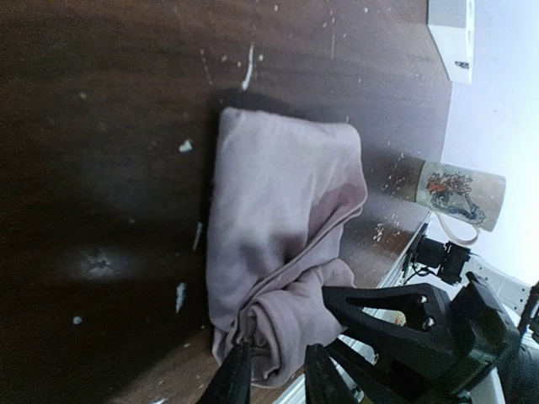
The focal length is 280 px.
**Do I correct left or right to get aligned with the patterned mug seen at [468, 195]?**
right

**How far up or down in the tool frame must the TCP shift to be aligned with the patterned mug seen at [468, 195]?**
0.043 metres down

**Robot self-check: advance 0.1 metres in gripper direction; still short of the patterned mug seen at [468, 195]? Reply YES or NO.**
YES

